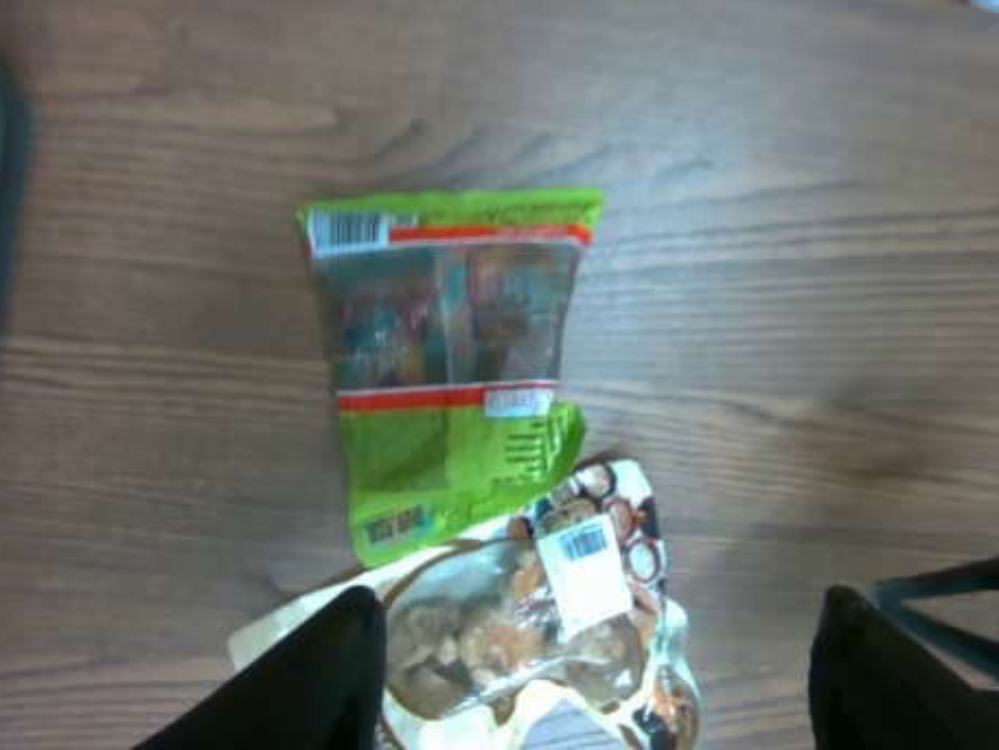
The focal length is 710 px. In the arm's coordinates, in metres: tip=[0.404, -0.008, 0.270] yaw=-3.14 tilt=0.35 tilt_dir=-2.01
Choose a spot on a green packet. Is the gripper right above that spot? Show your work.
Green packet: pixel (441, 266)
Spot straight below the gripper: (506, 382)
Offset right in the picture ≈ -0.028 m
Offset up in the picture ≈ 0.050 m
Picture right, in the arm's axes = (cos(yaw), sin(yaw)) = (cos(-3.14), sin(-3.14)) = (-1.000, -0.002)
Picture up, in the arm's axes = (-sin(yaw), cos(yaw)) = (0.002, -1.000)
Move = offset right × picture right + offset up × picture up = -0.028 × (-1.000, -0.002) + 0.050 × (0.002, -1.000) = (0.028, -0.050) m
Target = tip + move = (0.404, -0.008) + (0.028, -0.050) = (0.432, -0.058) m
Length of the move = √(0.028² + (-0.050)²) = 0.057 m
Lined up (within 0.02 m)? 0.057 ≥ 0.02, so no
